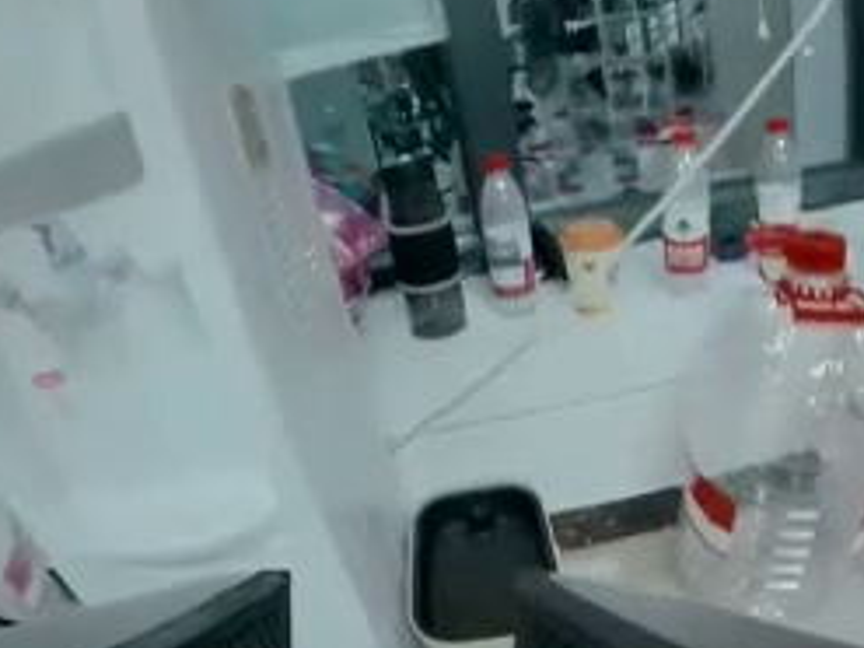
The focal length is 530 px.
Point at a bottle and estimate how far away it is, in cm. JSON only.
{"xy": [505, 225], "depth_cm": 70.3}
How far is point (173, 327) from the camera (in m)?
0.348
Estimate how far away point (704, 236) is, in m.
0.664
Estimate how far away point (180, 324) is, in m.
0.347
